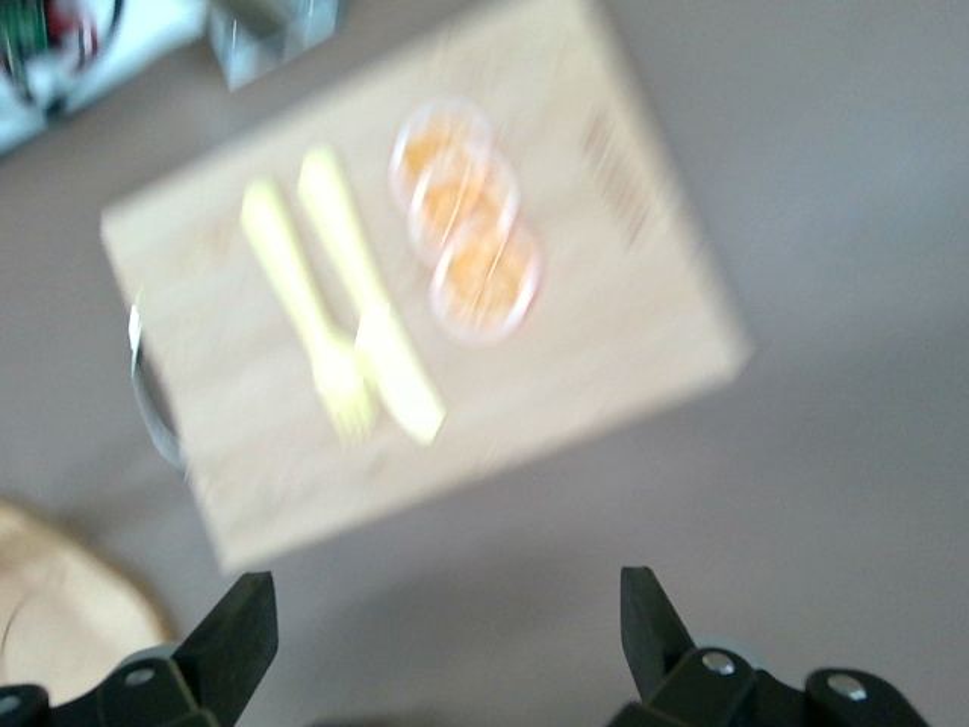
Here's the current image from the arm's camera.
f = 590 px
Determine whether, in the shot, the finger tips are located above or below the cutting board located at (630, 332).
Below.
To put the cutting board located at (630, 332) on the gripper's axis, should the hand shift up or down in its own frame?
Up.
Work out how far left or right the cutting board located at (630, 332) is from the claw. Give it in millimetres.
89 mm to the right.
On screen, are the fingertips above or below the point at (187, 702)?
Above.
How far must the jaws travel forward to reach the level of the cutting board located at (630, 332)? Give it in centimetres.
16.0 cm.
